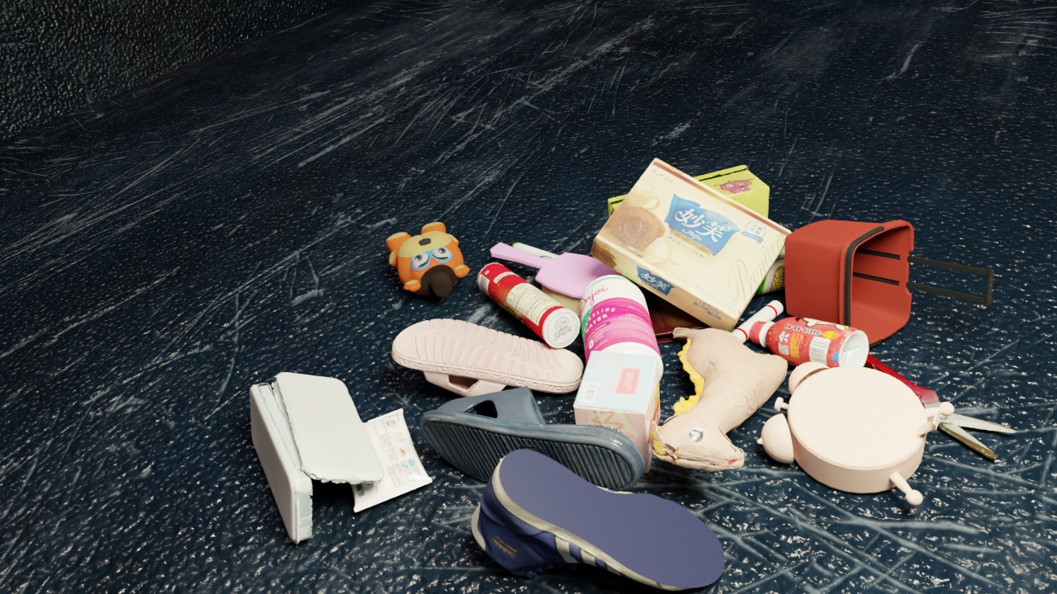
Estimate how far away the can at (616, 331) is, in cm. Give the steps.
Edge pixels: (634, 283), (658, 379)
True span across the line of sight ~ 12.4 cm
Apparent span = sqrt((658 - 634)**2 + (379 - 283)**2) = 99 px
Focal length ~ 760 px
Depth = focal length * true span / apparent span = 760 * 12.4 / 99 = 95.2 cm
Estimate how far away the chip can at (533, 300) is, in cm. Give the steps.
Edge pixels: (479, 271), (577, 336)
True span across the line of sight ~ 16.2 cm
Apparent span = sqrt((577 - 479)**2 + (336 - 271)**2) = 118 px
Depth = focal length * true span / apparent span = 760 * 16.2 / 118 = 104.3 cm
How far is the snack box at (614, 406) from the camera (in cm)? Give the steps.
Edge pixels: (644, 355), (645, 472)
True span across the line of sight ~ 13.0 cm
Apparent span = sqrt((645 - 644)**2 + (472 - 355)**2) = 117 px
Depth = focal length * true span / apparent span = 760 * 13.0 / 117 = 84.4 cm
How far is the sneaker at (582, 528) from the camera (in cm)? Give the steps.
Edge pixels: (483, 493), (719, 579)
True span across the line of sight ~ 24.0 cm
Apparent span = sqrt((719 - 483)**2 + (579 - 493)**2) = 251 px
Depth = focal length * true span / apparent span = 760 * 24.0 / 251 = 72.7 cm
